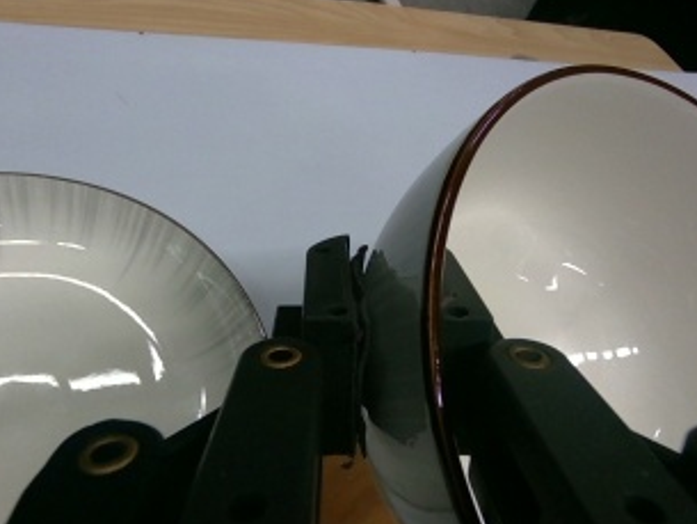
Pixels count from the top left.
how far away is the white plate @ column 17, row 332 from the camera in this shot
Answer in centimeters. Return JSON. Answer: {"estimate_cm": 17.9}
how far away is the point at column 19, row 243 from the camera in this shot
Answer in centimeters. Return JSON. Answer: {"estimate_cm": 19.0}
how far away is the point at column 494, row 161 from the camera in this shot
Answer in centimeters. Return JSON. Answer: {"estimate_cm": 12.2}
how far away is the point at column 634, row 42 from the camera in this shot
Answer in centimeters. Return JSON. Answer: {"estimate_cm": 58.9}
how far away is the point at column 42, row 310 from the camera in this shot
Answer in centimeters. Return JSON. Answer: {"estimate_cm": 18.5}
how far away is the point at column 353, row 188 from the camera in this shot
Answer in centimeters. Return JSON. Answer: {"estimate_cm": 28.1}
